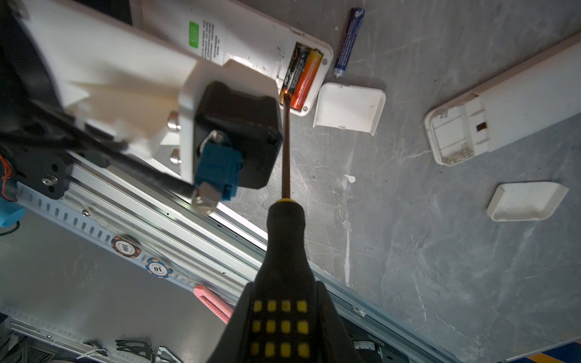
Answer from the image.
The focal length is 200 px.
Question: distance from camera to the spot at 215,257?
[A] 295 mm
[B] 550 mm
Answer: [A] 295 mm

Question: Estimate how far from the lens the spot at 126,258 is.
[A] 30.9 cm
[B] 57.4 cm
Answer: [A] 30.9 cm

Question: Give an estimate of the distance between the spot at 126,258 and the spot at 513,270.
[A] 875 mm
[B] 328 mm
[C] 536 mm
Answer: [C] 536 mm

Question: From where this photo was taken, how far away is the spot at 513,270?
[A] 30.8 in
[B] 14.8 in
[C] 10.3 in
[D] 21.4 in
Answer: [C] 10.3 in

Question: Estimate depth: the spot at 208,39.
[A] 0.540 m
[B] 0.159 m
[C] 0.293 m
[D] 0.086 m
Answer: [B] 0.159 m

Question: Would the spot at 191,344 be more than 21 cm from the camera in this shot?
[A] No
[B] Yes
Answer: [B] Yes

